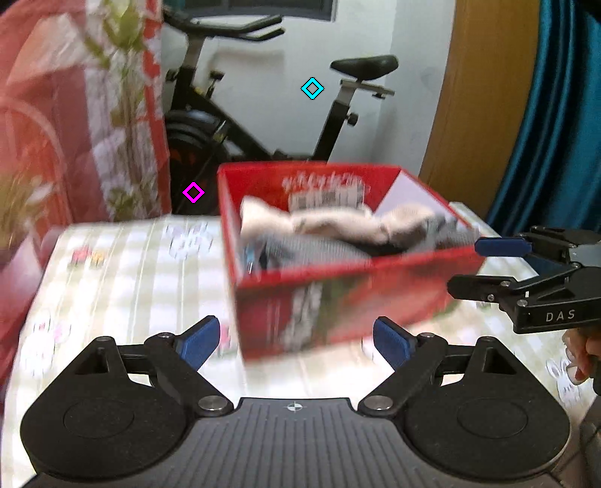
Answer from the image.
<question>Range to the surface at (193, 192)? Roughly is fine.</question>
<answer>110 cm</answer>
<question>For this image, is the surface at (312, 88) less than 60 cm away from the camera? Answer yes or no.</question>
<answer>No</answer>
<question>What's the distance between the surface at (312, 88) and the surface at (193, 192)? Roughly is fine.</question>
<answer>70 cm</answer>
